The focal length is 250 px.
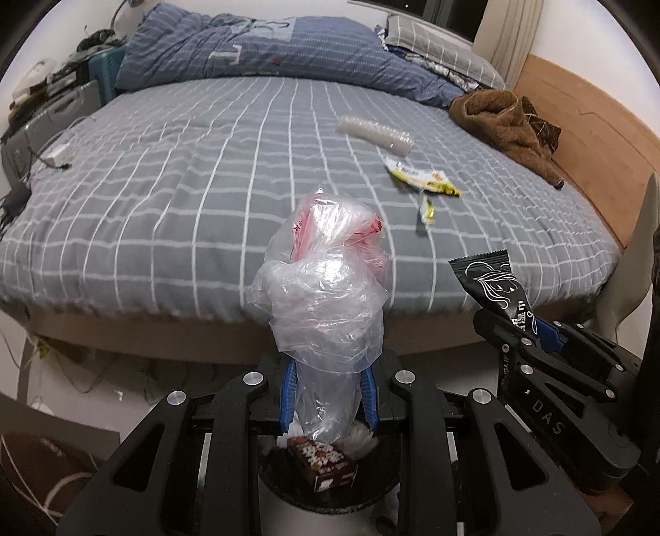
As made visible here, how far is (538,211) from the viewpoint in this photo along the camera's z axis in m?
0.400

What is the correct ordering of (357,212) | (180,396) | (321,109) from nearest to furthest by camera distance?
1. (180,396)
2. (357,212)
3. (321,109)

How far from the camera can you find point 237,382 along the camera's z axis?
0.073 metres

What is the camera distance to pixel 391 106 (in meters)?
0.688

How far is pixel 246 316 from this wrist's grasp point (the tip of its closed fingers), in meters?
0.125

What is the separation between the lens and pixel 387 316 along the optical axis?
26.4cm

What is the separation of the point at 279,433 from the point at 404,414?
0.120 ft

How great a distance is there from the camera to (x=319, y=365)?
8.4cm

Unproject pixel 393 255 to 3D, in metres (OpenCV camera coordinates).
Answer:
(0.066, -0.016, 0.247)

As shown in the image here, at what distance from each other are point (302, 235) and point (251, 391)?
0.058m

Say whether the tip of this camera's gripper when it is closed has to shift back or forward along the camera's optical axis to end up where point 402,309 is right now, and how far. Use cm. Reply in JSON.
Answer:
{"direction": "forward", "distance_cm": 12.6}

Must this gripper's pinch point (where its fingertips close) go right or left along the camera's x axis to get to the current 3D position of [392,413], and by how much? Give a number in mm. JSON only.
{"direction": "right", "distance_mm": 19}

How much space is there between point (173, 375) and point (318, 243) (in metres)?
0.708

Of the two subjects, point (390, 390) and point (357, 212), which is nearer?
point (390, 390)

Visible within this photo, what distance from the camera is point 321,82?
76.8 cm

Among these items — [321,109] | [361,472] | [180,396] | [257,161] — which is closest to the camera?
[180,396]

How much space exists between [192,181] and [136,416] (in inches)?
26.10

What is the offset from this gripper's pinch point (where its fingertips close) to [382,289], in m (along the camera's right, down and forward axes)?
(0.022, -0.027, -0.033)

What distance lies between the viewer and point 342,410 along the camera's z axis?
94mm

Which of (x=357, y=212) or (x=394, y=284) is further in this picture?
(x=394, y=284)

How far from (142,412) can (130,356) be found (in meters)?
0.179

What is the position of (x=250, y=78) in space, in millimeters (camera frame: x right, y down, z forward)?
(-295, -736, 729)

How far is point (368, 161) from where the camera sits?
35.6 cm

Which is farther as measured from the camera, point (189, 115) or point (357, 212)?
point (189, 115)

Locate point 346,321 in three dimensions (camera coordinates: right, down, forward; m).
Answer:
(0.006, 0.017, 0.084)

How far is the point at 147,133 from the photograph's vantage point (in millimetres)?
340

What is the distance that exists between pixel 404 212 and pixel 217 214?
20.2 centimetres
